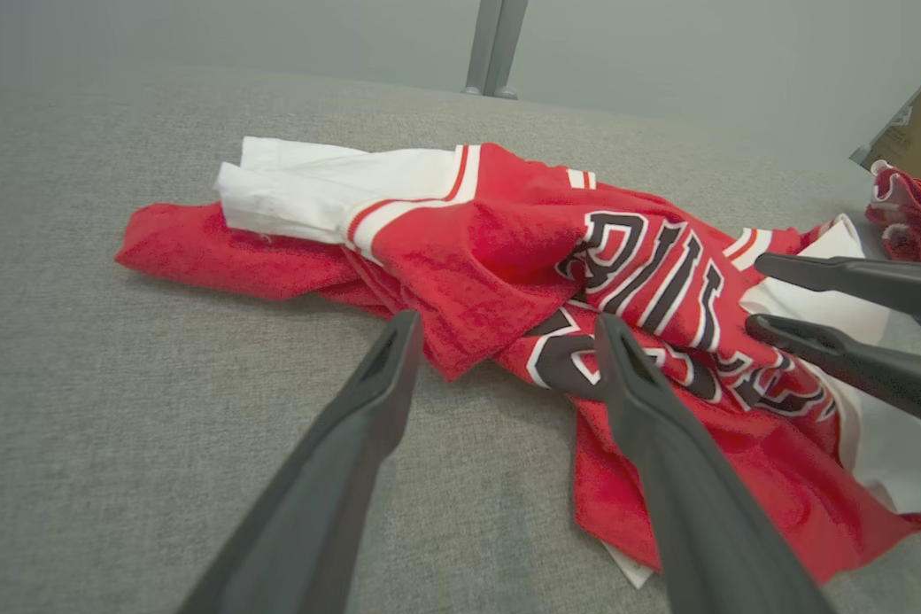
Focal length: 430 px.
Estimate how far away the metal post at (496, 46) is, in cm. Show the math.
Real size ≈ 6.1 cm
Endpoints: (472, 44), (516, 49)
Size in the image = √((516 - 472)² + (49 - 44)²) = 44 px
Distance = focal length × real size / size in the image = 430 × 6.1 / 44 = 59.6 cm
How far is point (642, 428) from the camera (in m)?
0.083
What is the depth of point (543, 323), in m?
0.154
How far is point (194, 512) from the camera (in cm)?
12.3
